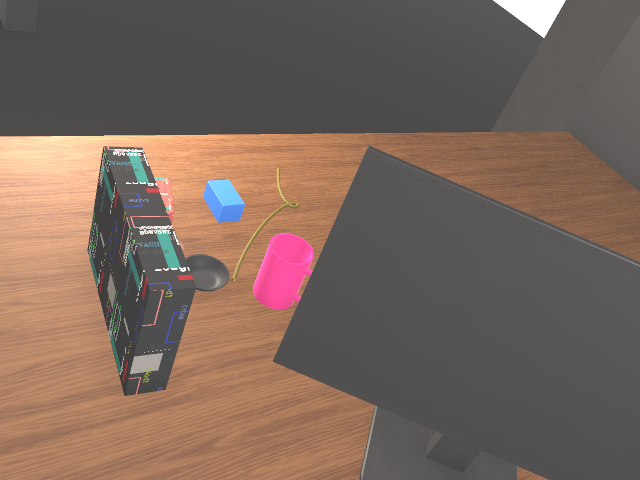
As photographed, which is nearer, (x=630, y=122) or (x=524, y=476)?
(x=524, y=476)

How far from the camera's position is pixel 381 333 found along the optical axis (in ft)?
2.554

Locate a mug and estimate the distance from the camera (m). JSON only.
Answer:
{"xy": [282, 274], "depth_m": 0.985}

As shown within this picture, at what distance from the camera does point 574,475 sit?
0.836m

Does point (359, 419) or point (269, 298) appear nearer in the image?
point (359, 419)

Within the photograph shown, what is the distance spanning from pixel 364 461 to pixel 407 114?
2919mm

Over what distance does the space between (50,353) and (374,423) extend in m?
0.439

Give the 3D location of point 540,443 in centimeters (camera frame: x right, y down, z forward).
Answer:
(27.4, 25.3, 81.9)

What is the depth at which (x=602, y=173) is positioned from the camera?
6.128 feet

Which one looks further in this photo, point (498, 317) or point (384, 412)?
point (384, 412)

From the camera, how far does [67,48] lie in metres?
2.927

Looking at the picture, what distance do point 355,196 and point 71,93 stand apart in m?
2.314

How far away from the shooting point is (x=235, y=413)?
86.2 centimetres

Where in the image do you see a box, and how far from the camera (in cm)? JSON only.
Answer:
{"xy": [138, 271], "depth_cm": 74.9}

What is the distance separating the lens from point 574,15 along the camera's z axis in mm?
2937

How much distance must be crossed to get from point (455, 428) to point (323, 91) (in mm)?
2811

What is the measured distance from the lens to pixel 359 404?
3.090ft

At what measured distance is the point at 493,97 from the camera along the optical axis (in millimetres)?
4203

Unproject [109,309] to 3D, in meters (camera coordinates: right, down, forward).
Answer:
(-0.282, 0.093, 0.880)
